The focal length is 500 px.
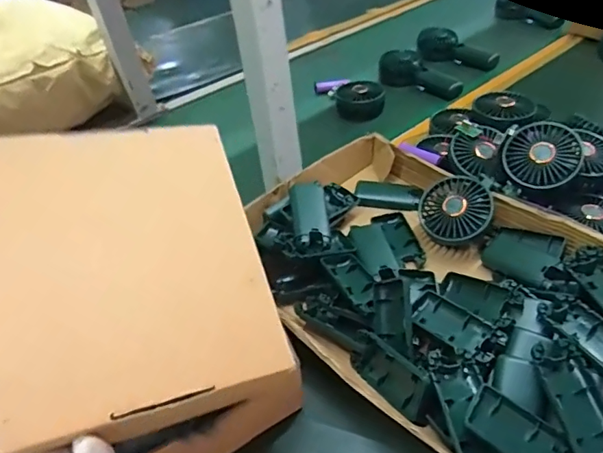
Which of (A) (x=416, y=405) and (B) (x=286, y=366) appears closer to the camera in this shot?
(B) (x=286, y=366)

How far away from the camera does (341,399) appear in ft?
1.568

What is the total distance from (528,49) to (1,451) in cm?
116.1

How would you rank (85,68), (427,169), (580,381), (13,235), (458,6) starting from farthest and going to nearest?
(458,6), (85,68), (427,169), (580,381), (13,235)

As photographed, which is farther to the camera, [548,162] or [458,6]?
[458,6]

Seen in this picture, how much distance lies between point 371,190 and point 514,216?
0.626ft

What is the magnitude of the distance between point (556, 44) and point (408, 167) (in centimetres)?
60.4

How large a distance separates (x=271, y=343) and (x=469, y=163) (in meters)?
0.406

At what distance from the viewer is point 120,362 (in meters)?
0.316

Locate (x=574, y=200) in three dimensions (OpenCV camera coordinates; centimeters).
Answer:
(33.4, -3.2, 59.4)

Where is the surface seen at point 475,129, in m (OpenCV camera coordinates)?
(0.224, -0.125, 0.631)

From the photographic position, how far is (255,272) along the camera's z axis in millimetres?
361

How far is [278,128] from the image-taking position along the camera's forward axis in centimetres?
60.3

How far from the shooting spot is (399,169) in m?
0.703

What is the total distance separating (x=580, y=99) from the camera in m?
0.902

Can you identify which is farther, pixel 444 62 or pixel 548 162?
pixel 444 62

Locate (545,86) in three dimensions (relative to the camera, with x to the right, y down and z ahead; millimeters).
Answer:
(466, -266, 929)

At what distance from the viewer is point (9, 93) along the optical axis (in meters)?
0.832

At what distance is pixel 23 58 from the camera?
0.871 meters

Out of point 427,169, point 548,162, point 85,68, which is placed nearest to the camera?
point 548,162

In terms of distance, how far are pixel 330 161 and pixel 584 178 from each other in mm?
321

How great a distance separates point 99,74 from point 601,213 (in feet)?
2.650

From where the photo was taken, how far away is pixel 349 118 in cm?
90.5
